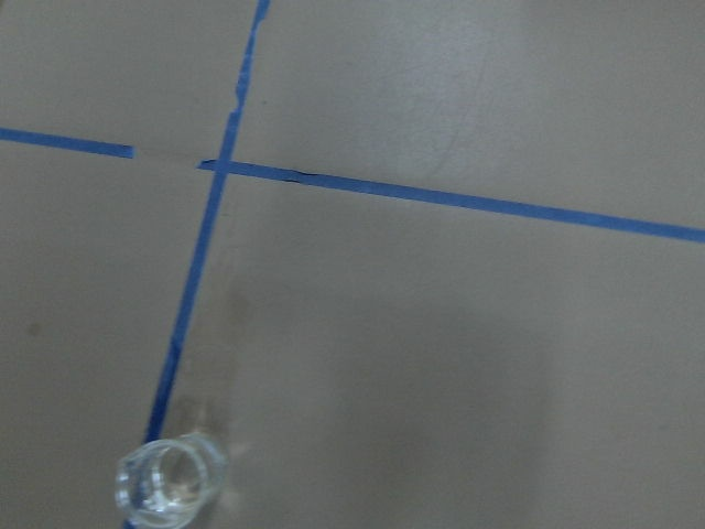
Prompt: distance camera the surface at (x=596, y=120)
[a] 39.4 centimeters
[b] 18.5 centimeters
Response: [a] 39.4 centimeters

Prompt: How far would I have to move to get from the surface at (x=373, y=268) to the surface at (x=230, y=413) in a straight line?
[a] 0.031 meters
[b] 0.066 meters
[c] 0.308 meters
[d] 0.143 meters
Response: [d] 0.143 meters

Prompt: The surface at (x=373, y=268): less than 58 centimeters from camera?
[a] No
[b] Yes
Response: [b] Yes

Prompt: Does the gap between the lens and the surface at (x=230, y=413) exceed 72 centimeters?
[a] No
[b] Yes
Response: [a] No

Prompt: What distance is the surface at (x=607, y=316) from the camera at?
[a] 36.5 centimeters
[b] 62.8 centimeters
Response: [a] 36.5 centimeters

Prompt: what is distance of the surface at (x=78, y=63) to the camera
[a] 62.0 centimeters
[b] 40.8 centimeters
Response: [b] 40.8 centimeters

